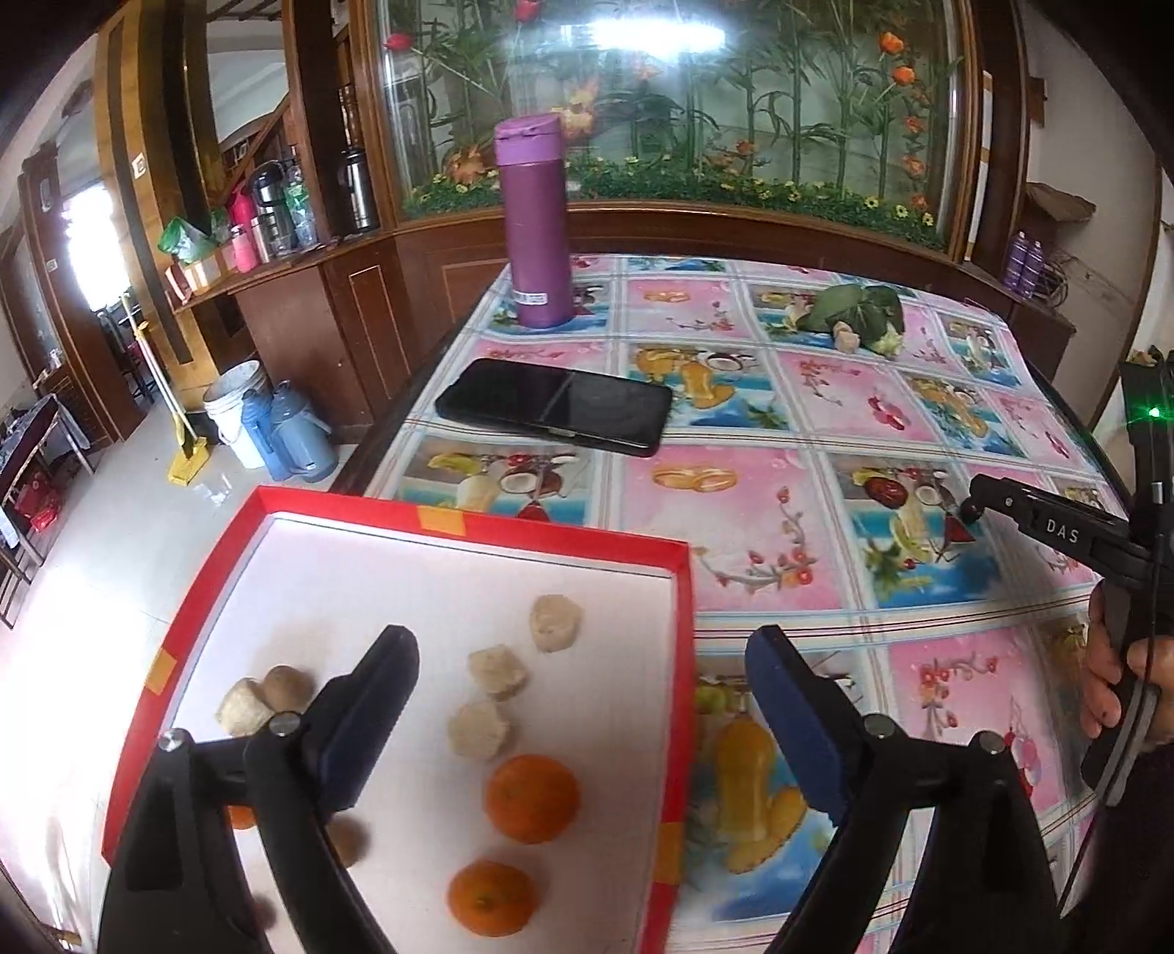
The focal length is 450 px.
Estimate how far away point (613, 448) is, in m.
0.30
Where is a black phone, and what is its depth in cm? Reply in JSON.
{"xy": [585, 409], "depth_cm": 31.7}
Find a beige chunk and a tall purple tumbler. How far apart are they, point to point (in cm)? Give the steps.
Beige chunk: pixel (556, 617), depth ≈ 19.9 cm
Tall purple tumbler: pixel (527, 144), depth ≈ 29.9 cm
Gap in the image plane ≈ 36.8 cm
Depth gap = 29.9 − 19.9 = 10.0 cm
Total distance = √(gap in the image plane² + depth gap²) = √(36.8² + 10.0²) = 38.1 cm
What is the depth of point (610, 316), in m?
0.45
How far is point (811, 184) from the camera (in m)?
0.95
